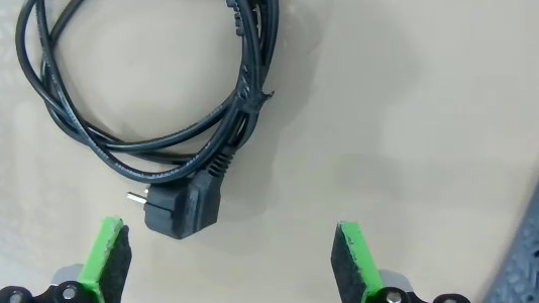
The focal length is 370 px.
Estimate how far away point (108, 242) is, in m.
0.103
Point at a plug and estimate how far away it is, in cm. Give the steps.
Position in the image: (182, 207)
Edges: (181, 180), (202, 228)
Size in the image = √((202 - 181)² + (228 - 180)²) = 52 px
Physical size ≈ 2.9 cm
Distance from the camera = focal length · physical size / size in the image = 370 · 2.9 / 52 = 20.6 cm
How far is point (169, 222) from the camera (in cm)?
19.2
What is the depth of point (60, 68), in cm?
20.2
